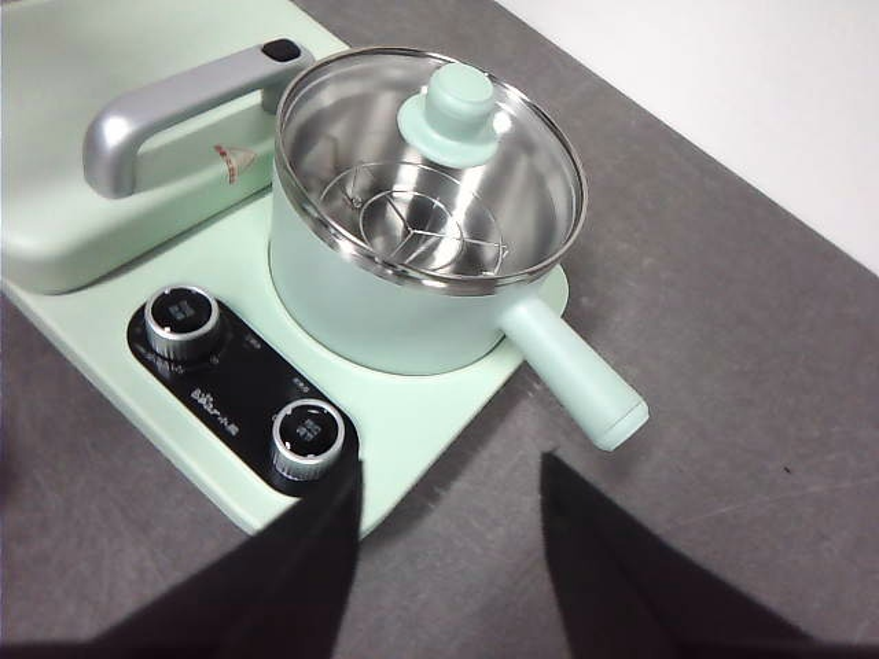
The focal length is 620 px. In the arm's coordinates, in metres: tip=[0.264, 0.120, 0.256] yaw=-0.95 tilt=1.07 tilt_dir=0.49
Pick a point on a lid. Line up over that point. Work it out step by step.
Lid: at (462, 202)
Going straight down, the gripper lands: below the image
Gap right in the image ~ 0.035 m
Gap up in the image ~ 0.235 m
Image right, in the arm's axes = (cos(yaw), sin(yaw)) = (cos(-0.95), sin(-0.95)) = (0.582, -0.813)
Image up, in the arm's axes = (-sin(yaw), cos(yaw)) = (0.813, 0.582)
Move = gap right * image right + gap up * image up = 0.035 * (0.582, -0.813) + 0.235 * (0.813, 0.582) = (0.211, 0.108) m
Goal = tip + move = (0.264, 0.120) + (0.211, 0.108) = (0.475, 0.228) m
Length of the move = sqrt(0.211**2 + 0.108**2) = 0.237 m
Lined up already (within 0.02 m)? 0.237 >= 0.02, so no
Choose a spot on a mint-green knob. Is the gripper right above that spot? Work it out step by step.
Mint-green knob: at (444, 122)
Going straight down, the gripper lands: below the image
Gap right in the image ~ 0.005 m
Gap up in the image ~ 0.184 m
Image right, in the arm's axes = (cos(yaw), sin(yaw)) = (cos(-0.95), sin(-0.95)) = (0.582, -0.813)
Image up, in the arm's axes = (-sin(yaw), cos(yaw)) = (0.813, 0.582)
Move = gap right * image right + gap up * image up = 0.005 * (0.582, -0.813) + 0.184 * (0.813, 0.582) = (0.153, 0.103) m
Goal = tip + move = (0.264, 0.120) + (0.153, 0.103) = (0.417, 0.223) m
Length of the move = sqrt(0.153**2 + 0.103**2) = 0.184 m
Lined up (within 0.02 m)? 0.184 >= 0.02, so no
